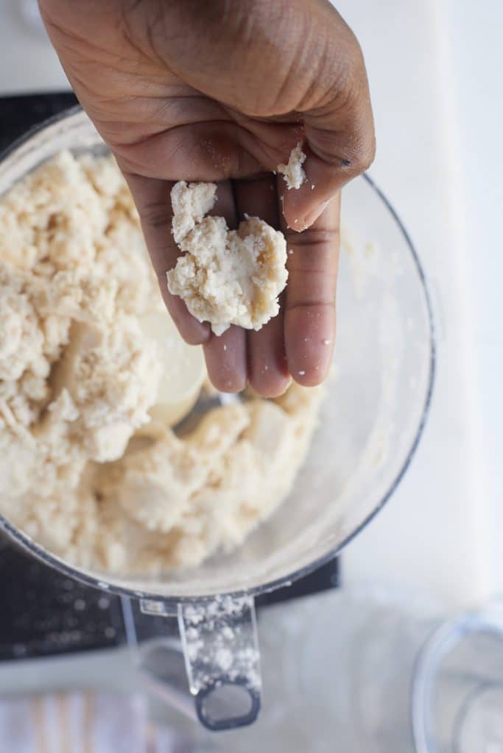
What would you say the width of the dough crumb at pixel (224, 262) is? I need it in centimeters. Roughly 4.7 centimeters
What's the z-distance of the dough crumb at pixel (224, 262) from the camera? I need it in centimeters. Roughly 43.1 centimeters
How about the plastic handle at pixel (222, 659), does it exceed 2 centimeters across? Yes
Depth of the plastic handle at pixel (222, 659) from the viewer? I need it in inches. Roughly 18.3 inches
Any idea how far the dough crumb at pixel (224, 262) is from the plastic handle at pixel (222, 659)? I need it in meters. Roughly 0.166 meters
